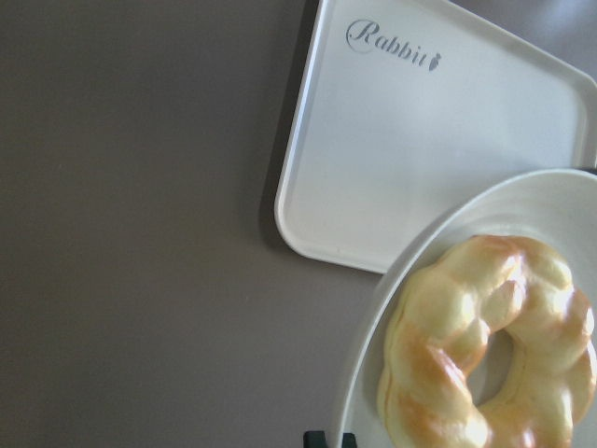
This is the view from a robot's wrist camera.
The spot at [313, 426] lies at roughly 0.325 meters from the camera.
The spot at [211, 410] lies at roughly 0.298 meters from the camera.
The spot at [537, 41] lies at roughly 0.402 meters from the camera.
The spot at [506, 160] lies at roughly 0.387 meters from the camera.
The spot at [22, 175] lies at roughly 0.257 meters from the camera.
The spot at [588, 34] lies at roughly 0.426 meters from the camera.
